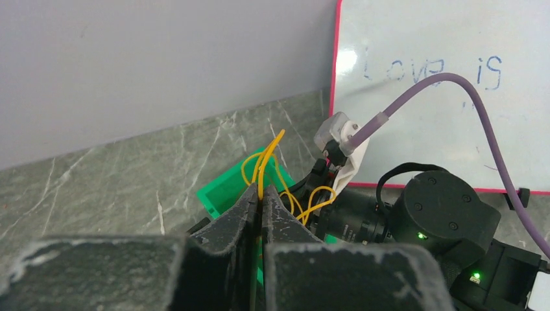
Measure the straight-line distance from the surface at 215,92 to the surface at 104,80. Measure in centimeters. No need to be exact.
~17 cm

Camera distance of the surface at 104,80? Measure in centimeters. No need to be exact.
~40 cm

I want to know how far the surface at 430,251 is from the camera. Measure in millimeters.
~235 mm

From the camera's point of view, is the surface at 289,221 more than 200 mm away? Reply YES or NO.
NO

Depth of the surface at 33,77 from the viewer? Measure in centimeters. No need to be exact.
~36 cm

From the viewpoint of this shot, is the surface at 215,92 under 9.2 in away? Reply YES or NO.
NO

